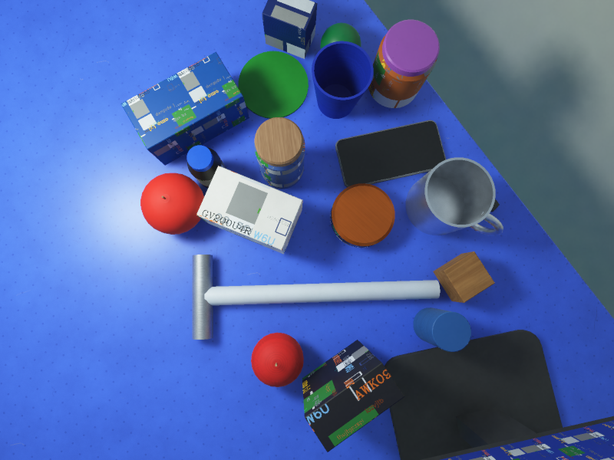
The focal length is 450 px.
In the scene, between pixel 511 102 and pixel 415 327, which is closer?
pixel 415 327

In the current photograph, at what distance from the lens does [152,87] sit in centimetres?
56.5

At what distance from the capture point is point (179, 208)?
1.824ft

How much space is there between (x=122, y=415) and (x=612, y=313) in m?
1.192

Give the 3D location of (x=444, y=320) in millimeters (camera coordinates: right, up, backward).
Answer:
(162, -106, -530)

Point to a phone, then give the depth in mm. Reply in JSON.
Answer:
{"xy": [390, 153], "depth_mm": 634}

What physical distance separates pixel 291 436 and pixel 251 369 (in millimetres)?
102

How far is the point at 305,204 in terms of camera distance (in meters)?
0.631

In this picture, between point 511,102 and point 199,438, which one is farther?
point 511,102

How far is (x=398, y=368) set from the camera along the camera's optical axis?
1.964 feet

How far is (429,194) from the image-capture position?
0.633 meters

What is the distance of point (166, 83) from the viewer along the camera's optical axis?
0.566 m

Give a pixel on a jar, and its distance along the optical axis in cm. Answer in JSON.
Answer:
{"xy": [404, 63], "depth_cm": 54.0}

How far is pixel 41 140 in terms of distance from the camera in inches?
24.92

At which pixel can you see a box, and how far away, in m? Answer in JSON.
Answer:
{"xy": [347, 394], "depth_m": 0.431}

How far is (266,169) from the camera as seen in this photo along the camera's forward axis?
53.4 centimetres

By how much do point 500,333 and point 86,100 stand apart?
66.6 cm

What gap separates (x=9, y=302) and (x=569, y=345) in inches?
30.05

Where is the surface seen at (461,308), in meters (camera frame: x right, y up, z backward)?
(0.213, -0.108, -0.620)

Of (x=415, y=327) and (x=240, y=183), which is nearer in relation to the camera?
(x=240, y=183)

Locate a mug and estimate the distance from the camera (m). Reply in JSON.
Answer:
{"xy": [453, 198], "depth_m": 0.633}
